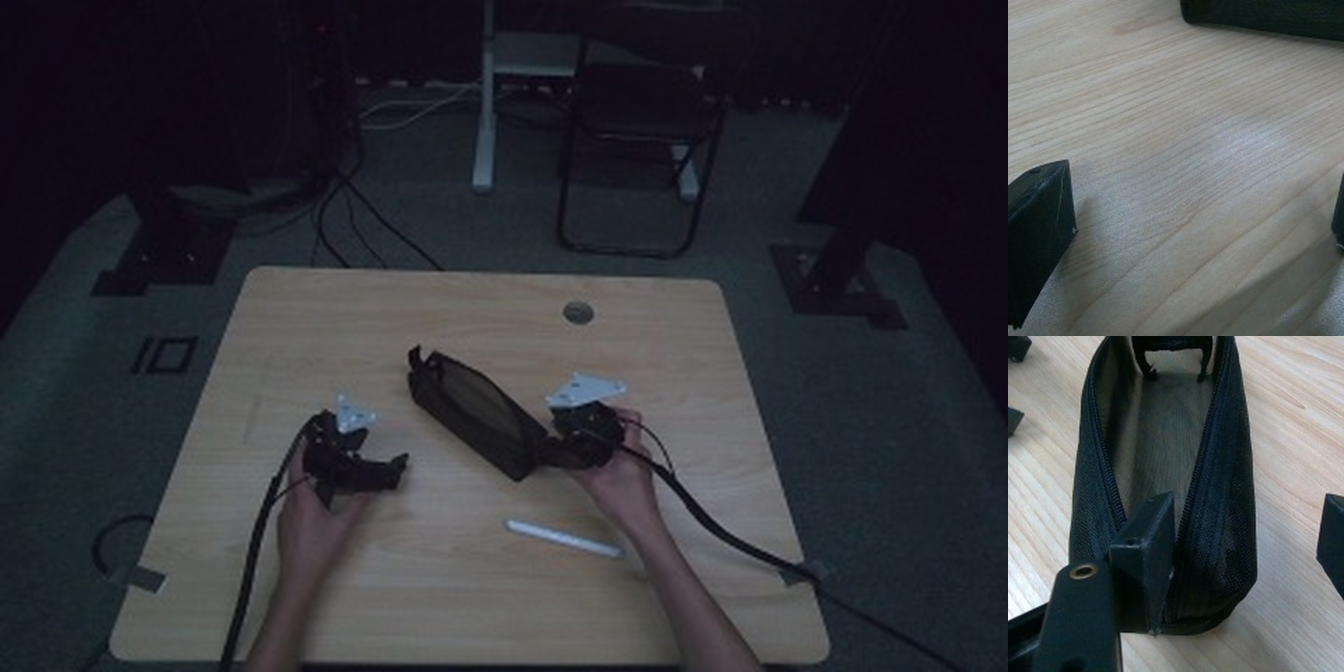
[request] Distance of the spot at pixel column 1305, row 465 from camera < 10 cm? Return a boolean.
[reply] False
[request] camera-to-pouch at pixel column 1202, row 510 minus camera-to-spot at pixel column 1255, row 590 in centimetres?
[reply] -5.9 cm.
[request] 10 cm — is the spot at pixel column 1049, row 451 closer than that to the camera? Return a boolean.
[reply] False
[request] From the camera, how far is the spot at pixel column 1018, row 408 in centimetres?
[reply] 23.9 cm.
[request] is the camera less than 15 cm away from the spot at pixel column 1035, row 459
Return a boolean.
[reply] False
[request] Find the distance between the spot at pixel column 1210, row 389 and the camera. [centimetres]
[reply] 23.7 cm.
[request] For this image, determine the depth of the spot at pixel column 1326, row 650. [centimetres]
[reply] 13.6 cm.
